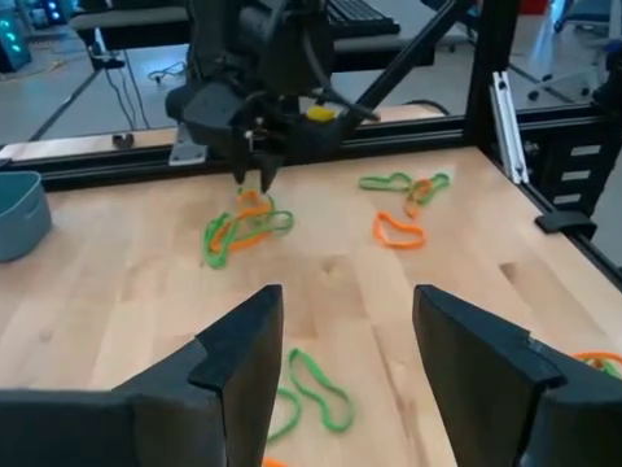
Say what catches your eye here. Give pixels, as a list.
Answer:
- green band (311,388)

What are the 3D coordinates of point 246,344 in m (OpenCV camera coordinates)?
(-0.011, 0.019, 0.073)

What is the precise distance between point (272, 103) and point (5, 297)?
32.6 cm

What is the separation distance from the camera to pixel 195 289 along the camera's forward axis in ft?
1.341

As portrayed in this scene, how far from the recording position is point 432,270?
1.354ft

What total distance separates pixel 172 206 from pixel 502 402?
0.509m

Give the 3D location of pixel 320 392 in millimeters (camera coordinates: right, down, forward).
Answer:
(7, 119, 314)

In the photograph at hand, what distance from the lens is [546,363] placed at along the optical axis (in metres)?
0.065

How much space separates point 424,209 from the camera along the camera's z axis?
494 millimetres

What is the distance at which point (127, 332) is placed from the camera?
1.212 feet

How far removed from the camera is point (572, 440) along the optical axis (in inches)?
2.03

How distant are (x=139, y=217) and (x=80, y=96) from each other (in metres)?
3.560

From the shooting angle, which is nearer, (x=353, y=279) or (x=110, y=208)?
(x=353, y=279)

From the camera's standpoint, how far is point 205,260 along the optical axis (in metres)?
0.444

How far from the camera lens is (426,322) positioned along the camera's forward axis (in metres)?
0.098

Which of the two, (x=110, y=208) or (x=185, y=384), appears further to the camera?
(x=110, y=208)

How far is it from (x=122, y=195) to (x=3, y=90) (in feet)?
13.770
